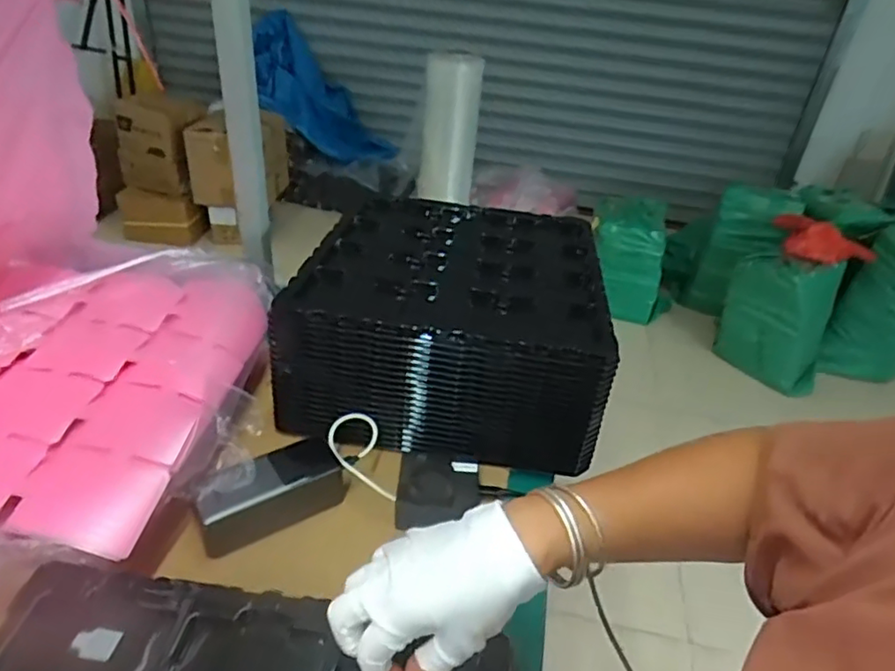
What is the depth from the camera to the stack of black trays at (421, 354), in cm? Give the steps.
Edge pixels: (268, 341), (618, 343)
Physical span across the line of sight ≈ 43.5 cm
Apparent span = √((618 - 268)² + (343 - 341)²) = 350 px
Focal length ≈ 610 px
Depth = focal length × physical span / apparent span = 610 × 43.5 / 350 = 75.8 cm
